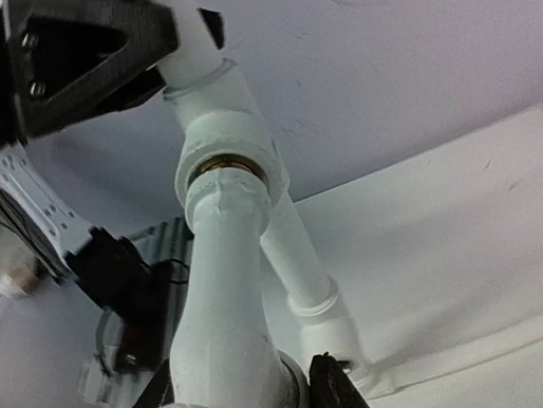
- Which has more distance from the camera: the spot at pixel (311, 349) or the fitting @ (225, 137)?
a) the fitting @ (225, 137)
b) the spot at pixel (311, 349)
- b
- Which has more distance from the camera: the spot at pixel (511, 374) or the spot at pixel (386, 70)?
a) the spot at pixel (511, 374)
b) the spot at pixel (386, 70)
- b
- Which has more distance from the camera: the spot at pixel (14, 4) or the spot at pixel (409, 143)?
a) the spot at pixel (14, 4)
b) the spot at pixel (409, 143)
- b
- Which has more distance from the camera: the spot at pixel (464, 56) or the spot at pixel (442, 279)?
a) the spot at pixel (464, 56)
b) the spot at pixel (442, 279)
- a
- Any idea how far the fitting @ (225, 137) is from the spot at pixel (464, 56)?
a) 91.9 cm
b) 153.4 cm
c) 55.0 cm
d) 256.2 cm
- c
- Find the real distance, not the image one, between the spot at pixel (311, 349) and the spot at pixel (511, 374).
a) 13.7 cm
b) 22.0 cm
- b
